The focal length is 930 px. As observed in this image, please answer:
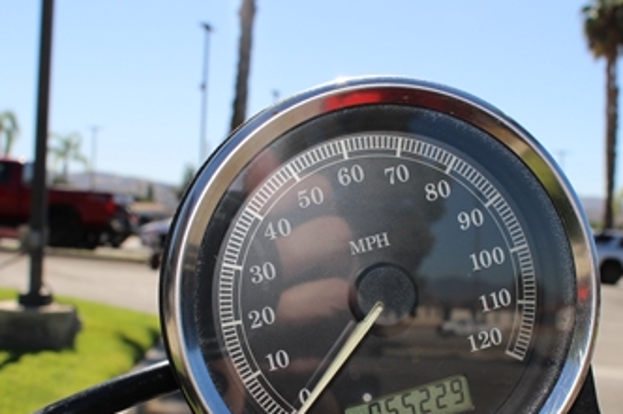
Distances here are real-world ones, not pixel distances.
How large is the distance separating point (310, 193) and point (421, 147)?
14 cm

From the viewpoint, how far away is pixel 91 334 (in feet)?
30.1

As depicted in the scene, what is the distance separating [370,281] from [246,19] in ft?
62.0

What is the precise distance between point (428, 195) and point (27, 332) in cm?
743

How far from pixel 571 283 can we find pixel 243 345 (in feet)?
1.29

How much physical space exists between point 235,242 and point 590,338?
16.4 inches

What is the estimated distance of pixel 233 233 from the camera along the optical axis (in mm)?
1037

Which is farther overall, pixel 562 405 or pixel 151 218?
pixel 151 218

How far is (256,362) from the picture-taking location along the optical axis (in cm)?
103

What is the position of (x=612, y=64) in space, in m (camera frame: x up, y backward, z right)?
(5.49, -36.17, 11.65)

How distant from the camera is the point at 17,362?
735 cm

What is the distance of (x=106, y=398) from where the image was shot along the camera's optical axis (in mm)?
996

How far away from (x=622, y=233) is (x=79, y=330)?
25557 millimetres

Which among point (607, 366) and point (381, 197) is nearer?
point (381, 197)

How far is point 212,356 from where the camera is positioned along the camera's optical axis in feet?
3.32

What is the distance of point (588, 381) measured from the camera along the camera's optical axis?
3.41ft

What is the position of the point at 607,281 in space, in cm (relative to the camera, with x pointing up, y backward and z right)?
(-219, -2680, 863)

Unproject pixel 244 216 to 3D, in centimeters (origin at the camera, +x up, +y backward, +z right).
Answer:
(-1, -104, -7)

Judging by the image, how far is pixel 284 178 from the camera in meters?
1.05

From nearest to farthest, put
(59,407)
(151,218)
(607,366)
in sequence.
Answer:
(59,407) → (607,366) → (151,218)

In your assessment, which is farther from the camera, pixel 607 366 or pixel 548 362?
pixel 607 366

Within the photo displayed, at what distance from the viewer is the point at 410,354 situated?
1.05 meters

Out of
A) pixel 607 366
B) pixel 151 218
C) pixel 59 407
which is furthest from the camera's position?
pixel 151 218
